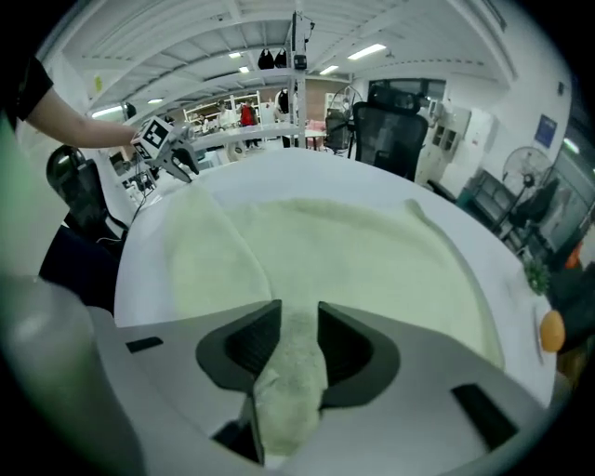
At what distance from the camera does point (364, 262) appear?
Roughly 16.2 cm.
Okay, point (300, 357) versus point (261, 220): which one's closer to the camera?
Point (300, 357).
Guess how far point (239, 137) is from the lens.
Roughly 83.5 cm.
Range to point (238, 206)?
Roughly 24.8 cm.
